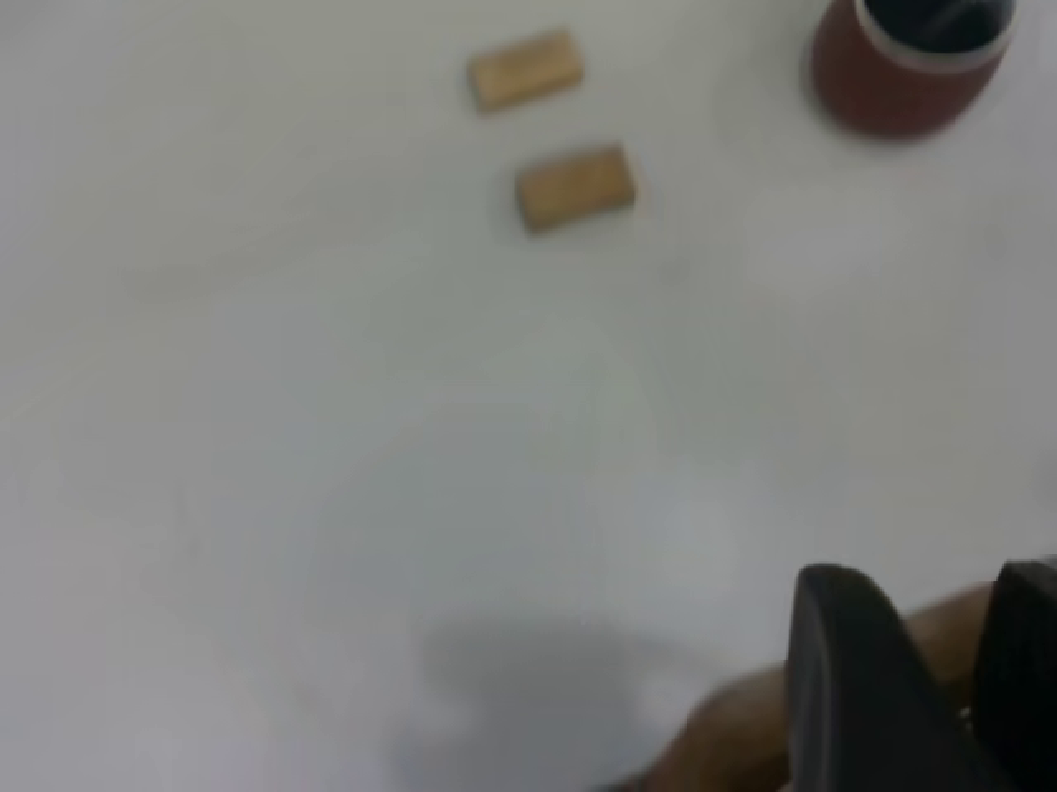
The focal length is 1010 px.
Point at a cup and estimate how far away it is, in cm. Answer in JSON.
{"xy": [900, 84], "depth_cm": 50.2}
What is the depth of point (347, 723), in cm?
52.6
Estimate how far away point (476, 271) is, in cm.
56.8
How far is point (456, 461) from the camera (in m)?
0.548
